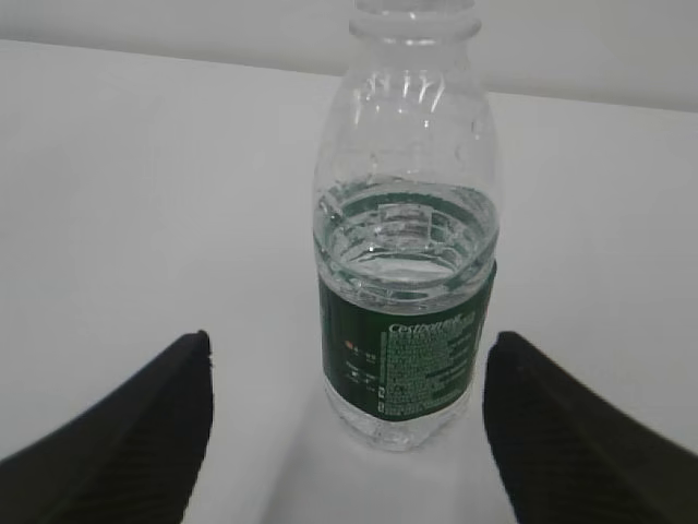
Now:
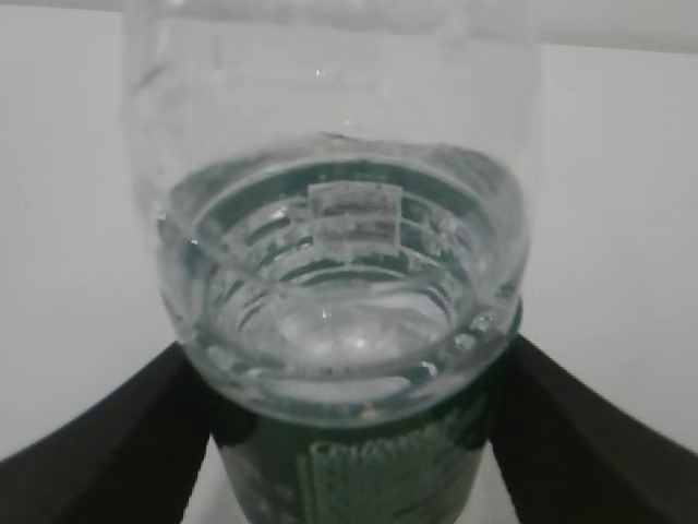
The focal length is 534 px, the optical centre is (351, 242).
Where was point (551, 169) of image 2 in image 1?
[539, 197]
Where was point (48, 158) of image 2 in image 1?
[161, 178]
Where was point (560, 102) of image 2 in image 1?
[550, 144]
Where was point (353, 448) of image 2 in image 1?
[410, 328]
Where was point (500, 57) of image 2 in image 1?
[505, 106]
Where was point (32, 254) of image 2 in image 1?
[162, 247]
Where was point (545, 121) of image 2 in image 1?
[538, 160]
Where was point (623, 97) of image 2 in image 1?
[600, 142]
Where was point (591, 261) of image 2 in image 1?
[562, 264]
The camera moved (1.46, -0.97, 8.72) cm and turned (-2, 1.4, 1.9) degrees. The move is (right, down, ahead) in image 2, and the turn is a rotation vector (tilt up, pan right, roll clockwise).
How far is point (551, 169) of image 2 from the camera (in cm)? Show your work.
Same point in image 1: (539, 197)
Lens distortion: small
With the camera's turn undone = (539, 197) rotated by (2, -1.4, -1.9) degrees = (523, 173)
Parallax in x = 523 - 551 = -28 px
Pixels from centre = 523 - 351 = 172 px
Depth = (focal length * move right - pixels from centre * move ahead) / parallax = (534 * 1.46 - 172 * 8.72) / (-28) = (779.64 - 1499.84) / (-28) = -720.2 / (-28) = 25.7 cm
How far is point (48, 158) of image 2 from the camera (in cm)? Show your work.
Same point in image 1: (161, 178)
Lens distortion: small
With the camera's turn undone = (161, 178) rotated by (2, -1.4, -1.9) degrees = (143, 165)
Parallax in x = 143 - 48 = 95 px
Pixels from centre = 143 - 351 = -208 px
Depth = (focal length * move right - pixels from centre * move ahead) / parallax = (534 * 1.46 - (-208) * 8.72) / 95 = (779.64 - (-1813.76)) / 95 = 2593.4 / 95 = 27.3 cm
